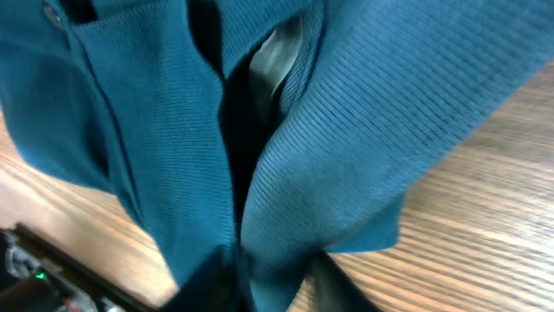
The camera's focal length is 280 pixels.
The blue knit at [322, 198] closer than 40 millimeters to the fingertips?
yes

